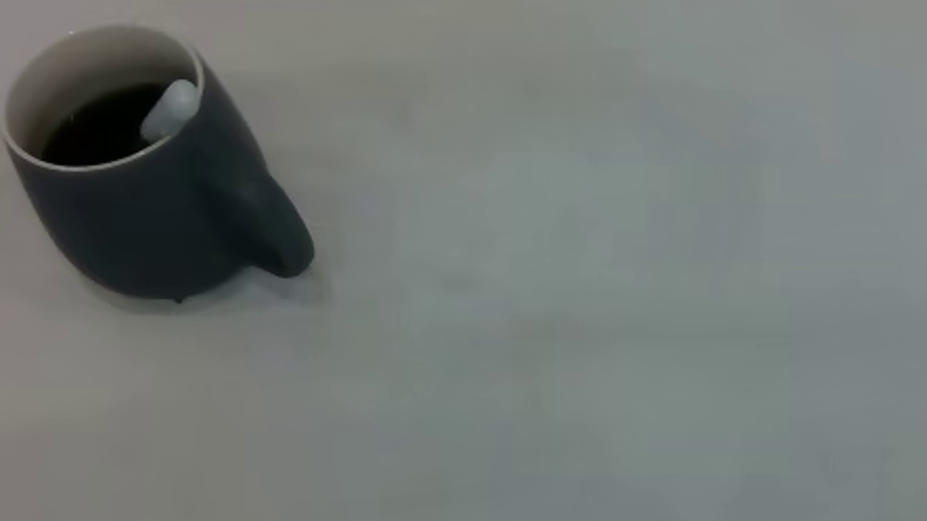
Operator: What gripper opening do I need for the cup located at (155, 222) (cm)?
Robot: Roughly 9.3cm.
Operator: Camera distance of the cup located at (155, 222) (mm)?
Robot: Roughly 521mm.
